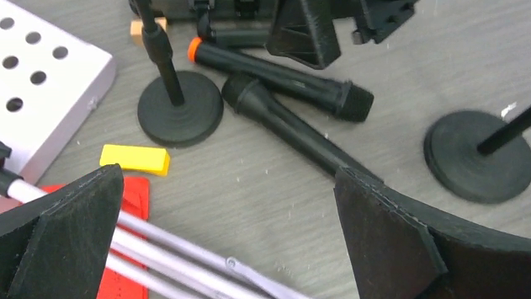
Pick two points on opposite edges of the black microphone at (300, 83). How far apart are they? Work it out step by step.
Actual size ≈ 24.1 cm
Opposite edges: (192, 40), (369, 110)
Size in the image = √((369 − 192)² + (110 − 40)²) = 190 px
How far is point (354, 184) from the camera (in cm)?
12.5
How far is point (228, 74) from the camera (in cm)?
49.4
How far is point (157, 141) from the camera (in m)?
0.447
